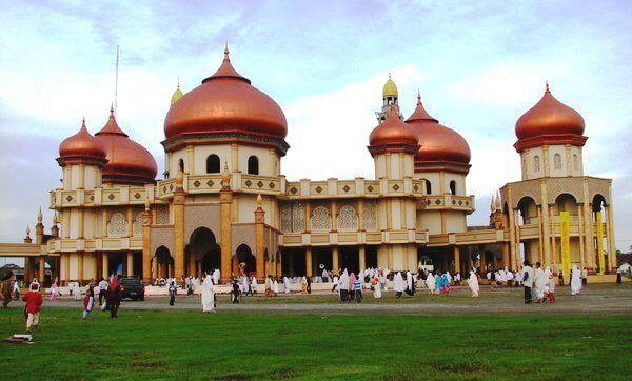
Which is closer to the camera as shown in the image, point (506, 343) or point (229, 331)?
point (506, 343)

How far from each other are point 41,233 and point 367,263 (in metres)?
26.7

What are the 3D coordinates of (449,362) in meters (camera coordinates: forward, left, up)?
(10.90, -1.85, -2.39)

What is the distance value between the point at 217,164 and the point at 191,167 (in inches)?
68.1

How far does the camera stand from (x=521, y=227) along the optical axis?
5344 cm

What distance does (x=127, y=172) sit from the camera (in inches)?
2467

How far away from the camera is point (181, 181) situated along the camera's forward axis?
1932 inches

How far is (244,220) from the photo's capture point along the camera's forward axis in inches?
1992

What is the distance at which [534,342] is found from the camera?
13039mm

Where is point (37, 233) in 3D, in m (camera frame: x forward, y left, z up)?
(63.50, 22.51, -3.45)

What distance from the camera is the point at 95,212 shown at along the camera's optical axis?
56.7 meters

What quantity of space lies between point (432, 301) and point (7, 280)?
1601 centimetres

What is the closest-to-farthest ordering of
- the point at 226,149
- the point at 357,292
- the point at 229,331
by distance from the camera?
the point at 229,331
the point at 357,292
the point at 226,149

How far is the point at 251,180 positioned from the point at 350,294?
1945 centimetres

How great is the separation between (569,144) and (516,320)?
39.3 metres

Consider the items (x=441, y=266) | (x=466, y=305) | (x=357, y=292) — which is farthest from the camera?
(x=441, y=266)

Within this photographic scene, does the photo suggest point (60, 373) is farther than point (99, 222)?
No

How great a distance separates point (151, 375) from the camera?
34.3 feet

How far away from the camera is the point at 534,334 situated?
14.4m

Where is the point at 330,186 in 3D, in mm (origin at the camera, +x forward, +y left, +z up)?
(53969, -977, 253)

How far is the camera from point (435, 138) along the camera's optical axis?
6400cm

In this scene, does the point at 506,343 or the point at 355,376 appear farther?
the point at 506,343

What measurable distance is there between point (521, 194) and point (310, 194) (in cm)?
1432
